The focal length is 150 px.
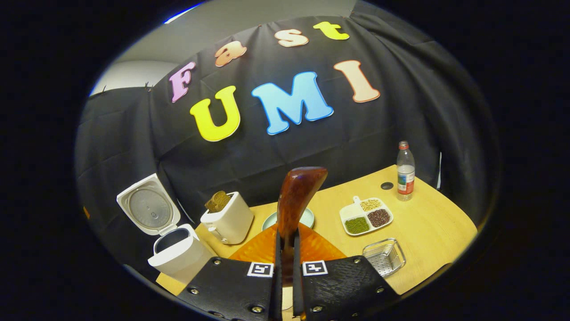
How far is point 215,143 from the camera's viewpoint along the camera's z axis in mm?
771

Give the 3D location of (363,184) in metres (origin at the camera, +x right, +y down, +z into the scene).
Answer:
(0.351, 0.113, 0.582)

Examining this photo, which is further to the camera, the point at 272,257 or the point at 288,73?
the point at 288,73

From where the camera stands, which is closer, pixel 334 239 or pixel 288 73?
pixel 334 239

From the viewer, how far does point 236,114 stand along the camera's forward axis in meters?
0.716

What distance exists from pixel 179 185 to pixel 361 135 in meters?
1.280

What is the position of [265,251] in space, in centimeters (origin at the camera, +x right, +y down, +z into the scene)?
(-1.5, 7.4, 8.7)

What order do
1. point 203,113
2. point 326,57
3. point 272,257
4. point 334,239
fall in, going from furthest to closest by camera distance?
point 203,113 → point 326,57 → point 334,239 → point 272,257

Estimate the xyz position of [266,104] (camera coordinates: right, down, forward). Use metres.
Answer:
(-0.100, -0.339, 0.690)

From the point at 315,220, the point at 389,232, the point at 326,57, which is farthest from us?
the point at 326,57

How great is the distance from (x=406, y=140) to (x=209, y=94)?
1.179 metres

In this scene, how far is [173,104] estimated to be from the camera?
70.1 centimetres

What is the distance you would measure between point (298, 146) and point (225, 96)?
0.530 meters

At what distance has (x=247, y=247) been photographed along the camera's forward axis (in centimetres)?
9.0

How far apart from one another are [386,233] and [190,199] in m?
1.202

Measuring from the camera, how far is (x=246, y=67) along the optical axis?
63.4 cm

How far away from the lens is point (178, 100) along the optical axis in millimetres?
693

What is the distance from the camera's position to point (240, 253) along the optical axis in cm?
8.2

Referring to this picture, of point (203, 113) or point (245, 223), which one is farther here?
point (203, 113)

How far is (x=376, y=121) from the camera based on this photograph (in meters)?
0.623

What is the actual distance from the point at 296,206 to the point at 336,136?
670 mm

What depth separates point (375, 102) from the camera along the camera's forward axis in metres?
0.593

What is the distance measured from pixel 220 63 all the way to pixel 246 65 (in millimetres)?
206
